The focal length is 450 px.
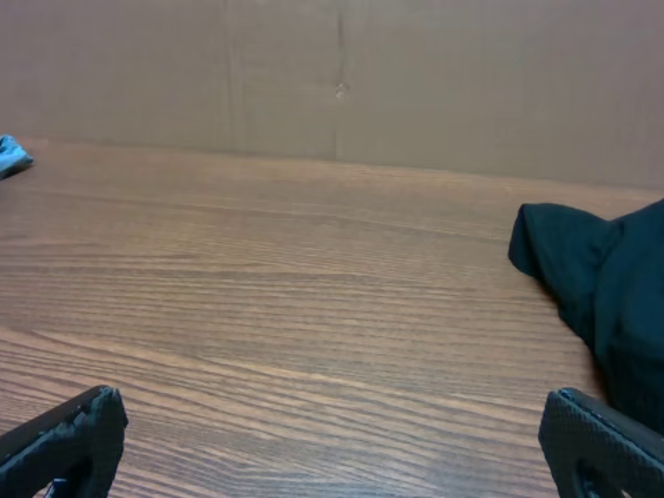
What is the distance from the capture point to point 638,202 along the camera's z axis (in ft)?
1.78

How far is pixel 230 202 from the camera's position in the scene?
52.9cm

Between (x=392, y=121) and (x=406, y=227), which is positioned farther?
(x=392, y=121)

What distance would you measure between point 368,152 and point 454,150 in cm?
11.6

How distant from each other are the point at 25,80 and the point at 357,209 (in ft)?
1.77

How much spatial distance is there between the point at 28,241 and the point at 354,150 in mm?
404

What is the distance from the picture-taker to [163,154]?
648 millimetres

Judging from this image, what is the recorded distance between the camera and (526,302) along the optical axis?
385mm

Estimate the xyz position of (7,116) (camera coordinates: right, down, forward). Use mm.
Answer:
(-508, -207, 694)

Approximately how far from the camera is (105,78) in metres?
0.63

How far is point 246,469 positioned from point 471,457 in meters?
0.13

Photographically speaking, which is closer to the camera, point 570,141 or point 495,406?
point 495,406

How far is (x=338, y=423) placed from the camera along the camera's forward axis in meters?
0.28

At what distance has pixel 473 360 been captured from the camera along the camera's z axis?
0.33 m

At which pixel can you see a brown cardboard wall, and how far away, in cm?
(336, 69), 57.6 cm

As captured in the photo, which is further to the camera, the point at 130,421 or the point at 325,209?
the point at 325,209

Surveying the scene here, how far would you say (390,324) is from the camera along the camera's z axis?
36.0 cm

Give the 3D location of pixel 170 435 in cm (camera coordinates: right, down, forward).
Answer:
(-9.9, 11.5, 27.6)
